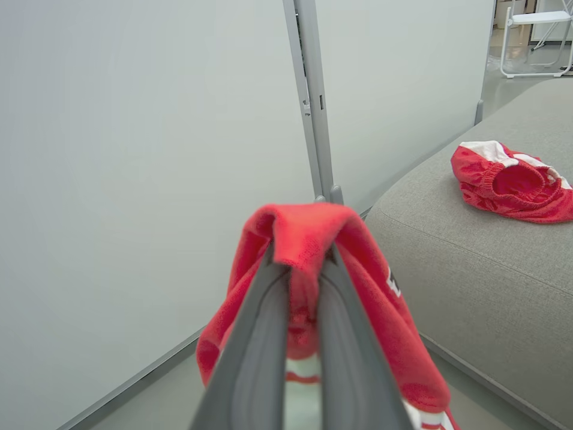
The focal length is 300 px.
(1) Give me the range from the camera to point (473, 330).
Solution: 18.0 in
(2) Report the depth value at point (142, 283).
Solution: 23.3 in
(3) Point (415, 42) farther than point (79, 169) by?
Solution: 15.6 in
